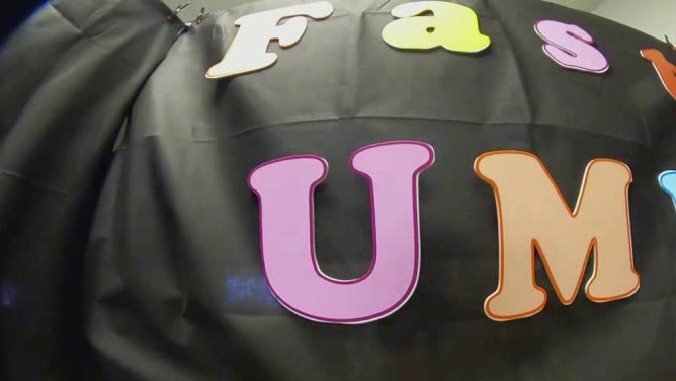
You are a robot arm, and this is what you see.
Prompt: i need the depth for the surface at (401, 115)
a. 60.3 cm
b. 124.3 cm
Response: a

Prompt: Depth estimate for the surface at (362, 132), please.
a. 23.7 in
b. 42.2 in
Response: a

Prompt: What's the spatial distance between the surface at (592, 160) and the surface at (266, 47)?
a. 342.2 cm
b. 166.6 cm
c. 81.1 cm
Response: c

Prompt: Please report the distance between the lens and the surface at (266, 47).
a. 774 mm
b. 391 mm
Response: a

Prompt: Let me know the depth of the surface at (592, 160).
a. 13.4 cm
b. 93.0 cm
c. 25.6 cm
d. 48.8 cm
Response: d

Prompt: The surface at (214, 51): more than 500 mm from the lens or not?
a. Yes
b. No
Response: a

